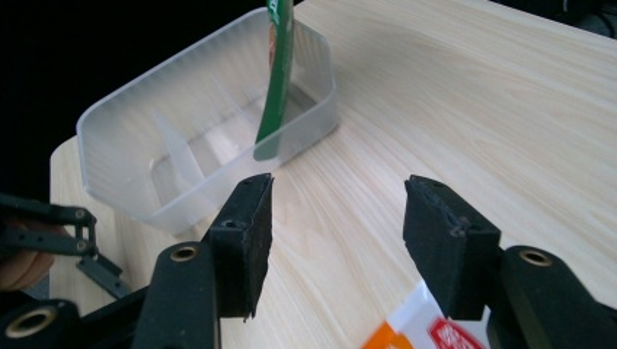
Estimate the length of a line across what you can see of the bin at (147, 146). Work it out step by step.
Real size ≈ 23.7 cm
Edges: (92, 195), (330, 51)
Apparent size = √((330 − 92)² + (195 − 51)²) = 278 px
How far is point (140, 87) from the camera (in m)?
0.333
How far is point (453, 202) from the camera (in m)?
0.081
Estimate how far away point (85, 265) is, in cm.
20.5
